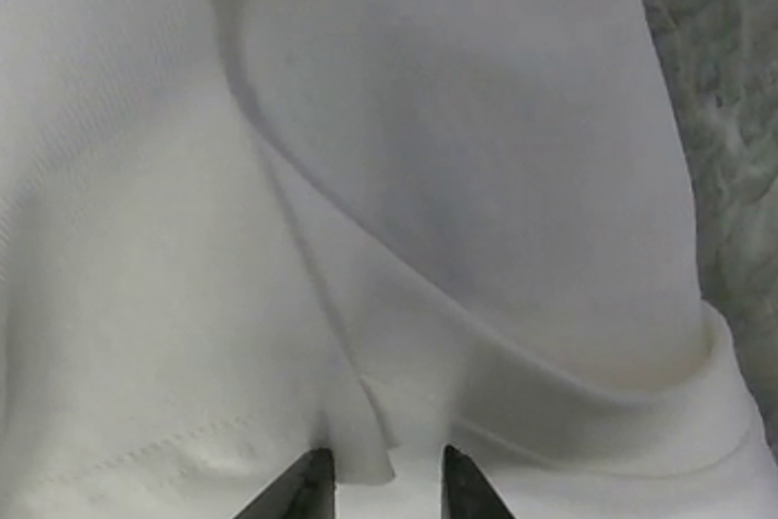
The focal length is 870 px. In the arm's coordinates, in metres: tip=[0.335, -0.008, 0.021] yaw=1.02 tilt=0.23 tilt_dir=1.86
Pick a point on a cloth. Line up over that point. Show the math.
Cloth: at (149, 169)
Spot straight below the gripper: (381, 446)
Error right in the picture: about -0.030 m
Error up in the picture: about 0.056 m
Picture right, in the arm's axes = (cos(yaw), sin(yaw)) = (cos(1.02), sin(1.02)) = (0.523, 0.852)
Picture up, in the arm's axes = (-sin(yaw), cos(yaw)) = (-0.852, 0.523)
Move = error right * picture right + error up * picture up = -0.030 * (0.523, 0.852) + 0.056 * (-0.852, 0.523) = (-0.063, 0.004) m
Goal = tip + move = (0.335, -0.008) + (-0.063, 0.004) = (0.272, -0.004) m
Length of the move = sqrt((-0.063)^2 + 0.004^2) = 0.063 m
Lined up to begin with (within 0.02 m)? 0.063 >= 0.02, so no
